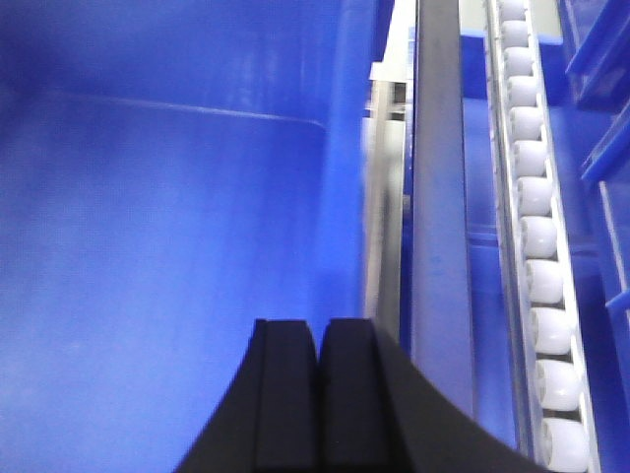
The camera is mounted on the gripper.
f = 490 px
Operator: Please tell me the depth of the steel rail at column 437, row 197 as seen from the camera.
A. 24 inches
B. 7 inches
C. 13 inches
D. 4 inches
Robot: C.
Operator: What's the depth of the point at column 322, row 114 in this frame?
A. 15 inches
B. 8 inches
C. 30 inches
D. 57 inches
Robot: A.
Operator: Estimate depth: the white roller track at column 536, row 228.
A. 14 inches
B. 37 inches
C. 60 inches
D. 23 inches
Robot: A.
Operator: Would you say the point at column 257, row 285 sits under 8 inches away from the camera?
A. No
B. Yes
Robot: A.
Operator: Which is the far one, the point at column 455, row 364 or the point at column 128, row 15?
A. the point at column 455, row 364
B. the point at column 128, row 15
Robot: B.
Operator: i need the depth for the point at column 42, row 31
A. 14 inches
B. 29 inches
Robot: A.
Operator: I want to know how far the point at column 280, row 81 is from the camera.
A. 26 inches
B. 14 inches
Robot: B.
